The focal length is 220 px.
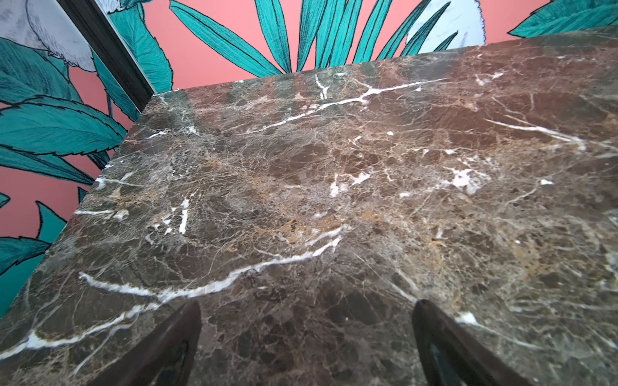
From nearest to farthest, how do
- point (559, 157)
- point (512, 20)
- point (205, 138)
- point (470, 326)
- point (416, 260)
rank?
point (470, 326) → point (416, 260) → point (559, 157) → point (205, 138) → point (512, 20)

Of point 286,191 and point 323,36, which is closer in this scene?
point 286,191

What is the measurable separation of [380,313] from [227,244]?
0.425 ft

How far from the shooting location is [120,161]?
277 mm

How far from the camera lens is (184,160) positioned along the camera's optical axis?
26.3 cm

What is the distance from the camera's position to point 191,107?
1.098 ft

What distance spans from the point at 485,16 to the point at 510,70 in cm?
13.1

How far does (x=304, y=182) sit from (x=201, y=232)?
0.349 ft

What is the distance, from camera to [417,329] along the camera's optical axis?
0.287ft

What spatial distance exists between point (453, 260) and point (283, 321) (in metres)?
0.13

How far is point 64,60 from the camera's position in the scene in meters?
0.29

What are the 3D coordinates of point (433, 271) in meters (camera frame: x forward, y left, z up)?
(0.155, -0.093, -0.057)

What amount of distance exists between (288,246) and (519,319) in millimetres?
156

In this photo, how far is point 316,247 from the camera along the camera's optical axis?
17.7 cm

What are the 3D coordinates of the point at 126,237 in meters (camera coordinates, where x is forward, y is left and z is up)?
(0.206, 0.168, -0.045)

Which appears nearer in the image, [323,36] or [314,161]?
[314,161]

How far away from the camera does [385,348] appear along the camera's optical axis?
13.3cm

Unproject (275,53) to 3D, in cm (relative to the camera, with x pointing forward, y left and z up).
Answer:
(37.3, 4.8, 21.5)

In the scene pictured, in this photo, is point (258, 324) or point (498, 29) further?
point (498, 29)

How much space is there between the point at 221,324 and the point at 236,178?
0.425 ft

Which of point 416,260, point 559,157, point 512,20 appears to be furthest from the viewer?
point 512,20

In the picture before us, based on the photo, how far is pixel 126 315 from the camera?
0.16m

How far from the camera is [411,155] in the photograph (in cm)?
22.3
